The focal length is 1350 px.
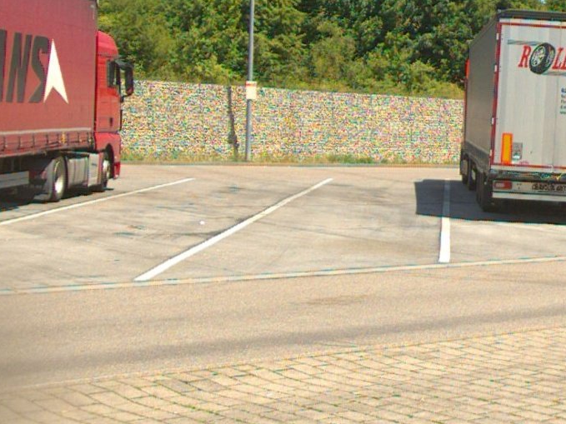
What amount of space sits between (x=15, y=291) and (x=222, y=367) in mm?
6753

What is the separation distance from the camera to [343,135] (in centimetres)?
5204

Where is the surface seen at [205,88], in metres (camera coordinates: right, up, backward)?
(-2.70, 4.15, -48.32)

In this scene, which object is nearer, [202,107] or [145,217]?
[145,217]

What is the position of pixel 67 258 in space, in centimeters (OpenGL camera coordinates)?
(-271, -55, -1769)

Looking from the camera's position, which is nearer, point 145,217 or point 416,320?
point 416,320

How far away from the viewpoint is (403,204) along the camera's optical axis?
3042 cm

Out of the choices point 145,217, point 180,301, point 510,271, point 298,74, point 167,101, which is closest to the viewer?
point 180,301

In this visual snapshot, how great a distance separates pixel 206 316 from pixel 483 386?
4.83 meters

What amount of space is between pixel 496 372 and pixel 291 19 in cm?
4582

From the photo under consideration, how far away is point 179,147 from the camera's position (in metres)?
47.3

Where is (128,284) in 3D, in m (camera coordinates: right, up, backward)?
(-1.69, -0.77, -15.41)

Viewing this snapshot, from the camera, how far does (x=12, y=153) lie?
78.2 ft

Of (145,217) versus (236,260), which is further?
(145,217)

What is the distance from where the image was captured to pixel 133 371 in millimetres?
9108

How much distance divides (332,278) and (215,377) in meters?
8.30

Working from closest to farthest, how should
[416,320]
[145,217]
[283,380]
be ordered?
[283,380] < [416,320] < [145,217]

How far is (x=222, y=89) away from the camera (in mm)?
48759

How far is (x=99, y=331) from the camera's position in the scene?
11345 mm

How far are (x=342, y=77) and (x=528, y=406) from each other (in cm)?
4888

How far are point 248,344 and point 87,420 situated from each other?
3305 millimetres

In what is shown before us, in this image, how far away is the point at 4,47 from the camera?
23053mm

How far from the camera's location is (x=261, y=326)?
11496 millimetres
